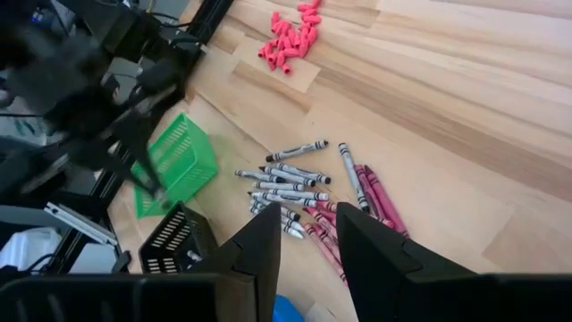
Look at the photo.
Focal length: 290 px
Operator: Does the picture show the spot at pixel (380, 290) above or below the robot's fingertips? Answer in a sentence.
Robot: The spot at pixel (380, 290) appears below the robot's fingertips in the picture.
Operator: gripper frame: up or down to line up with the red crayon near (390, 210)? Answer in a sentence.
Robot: In the gripper's frame, pointing straight at the red crayon near (390, 210) requires the gripper to move down.
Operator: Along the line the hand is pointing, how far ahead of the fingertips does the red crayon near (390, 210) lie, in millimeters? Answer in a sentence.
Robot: Only counting the approach direction, the red crayon near (390, 210) is forward of the fingertip plane by 152 mm.
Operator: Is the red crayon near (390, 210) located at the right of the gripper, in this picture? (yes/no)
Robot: yes
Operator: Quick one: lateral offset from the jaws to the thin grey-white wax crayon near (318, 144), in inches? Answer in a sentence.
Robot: The lateral shift required before the jaws line up with the thin grey-white wax crayon near (318, 144) is 1.2 in to the right.
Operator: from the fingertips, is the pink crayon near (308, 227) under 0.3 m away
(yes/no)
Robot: yes
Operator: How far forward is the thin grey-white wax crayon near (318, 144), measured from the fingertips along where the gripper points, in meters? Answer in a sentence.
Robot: Looking down the gripper's axis, the fingertips are behind the thin grey-white wax crayon near (318, 144) by 0.247 m.
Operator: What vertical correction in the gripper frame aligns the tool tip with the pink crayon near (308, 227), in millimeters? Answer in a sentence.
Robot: In the tool frame, the vertical correction needed to align with the pink crayon near (308, 227) is 127 mm down.
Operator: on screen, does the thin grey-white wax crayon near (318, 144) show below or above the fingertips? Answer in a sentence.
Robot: The thin grey-white wax crayon near (318, 144) appears above the fingertips in the photo.
